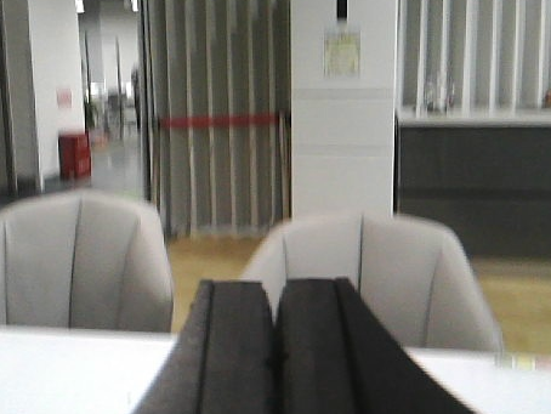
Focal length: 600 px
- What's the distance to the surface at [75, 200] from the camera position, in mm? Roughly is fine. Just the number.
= 1347
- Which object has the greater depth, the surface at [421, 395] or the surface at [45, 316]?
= surface at [45, 316]
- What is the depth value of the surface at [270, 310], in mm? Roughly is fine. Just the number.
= 104
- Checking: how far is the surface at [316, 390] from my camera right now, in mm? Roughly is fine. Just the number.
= 86
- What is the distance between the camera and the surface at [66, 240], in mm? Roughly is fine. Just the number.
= 1324
